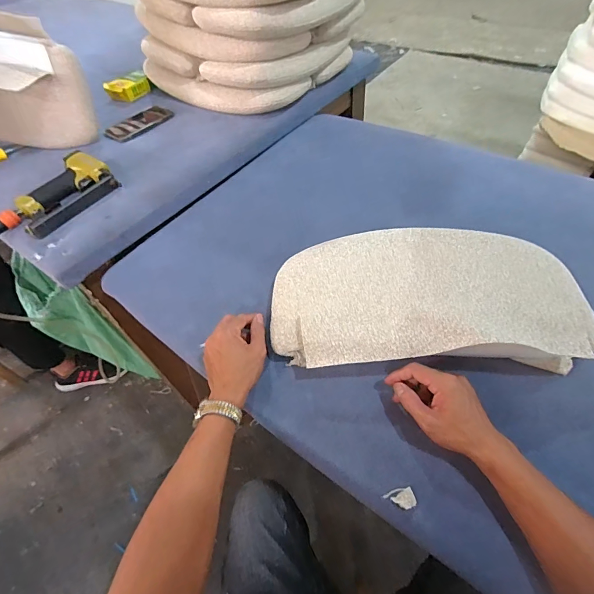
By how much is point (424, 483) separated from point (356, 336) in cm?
18.8

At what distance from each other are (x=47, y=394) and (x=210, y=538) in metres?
1.36

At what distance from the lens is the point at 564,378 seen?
1.479 feet

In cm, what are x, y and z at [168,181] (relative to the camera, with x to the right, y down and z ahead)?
(-26.5, -24.0, 77.4)

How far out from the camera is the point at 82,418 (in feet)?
4.35

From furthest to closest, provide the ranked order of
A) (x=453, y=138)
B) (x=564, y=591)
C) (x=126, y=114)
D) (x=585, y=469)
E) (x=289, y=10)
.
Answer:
(x=453, y=138) > (x=126, y=114) > (x=289, y=10) > (x=585, y=469) > (x=564, y=591)

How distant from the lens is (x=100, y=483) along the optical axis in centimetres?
116.7

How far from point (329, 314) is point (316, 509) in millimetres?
814

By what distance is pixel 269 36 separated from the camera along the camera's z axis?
0.77 metres

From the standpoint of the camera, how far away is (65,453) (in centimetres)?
124.1

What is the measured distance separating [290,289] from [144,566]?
1.172 feet

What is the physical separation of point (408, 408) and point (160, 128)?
2.814ft

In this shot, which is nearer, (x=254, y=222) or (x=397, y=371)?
(x=397, y=371)

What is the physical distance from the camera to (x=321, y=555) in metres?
0.98

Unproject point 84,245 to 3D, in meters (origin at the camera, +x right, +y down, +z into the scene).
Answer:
(-0.378, -0.091, 0.669)

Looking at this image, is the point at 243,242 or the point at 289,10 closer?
the point at 243,242

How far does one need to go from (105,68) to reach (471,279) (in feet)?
4.31

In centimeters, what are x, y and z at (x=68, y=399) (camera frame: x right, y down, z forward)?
(-85.2, 38.5, 138.5)

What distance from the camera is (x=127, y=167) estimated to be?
0.80 metres

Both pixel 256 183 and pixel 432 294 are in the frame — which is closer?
pixel 432 294

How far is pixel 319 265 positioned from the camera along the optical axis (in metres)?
0.55

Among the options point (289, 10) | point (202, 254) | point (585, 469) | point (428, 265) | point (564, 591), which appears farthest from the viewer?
point (289, 10)

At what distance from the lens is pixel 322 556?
0.98 meters
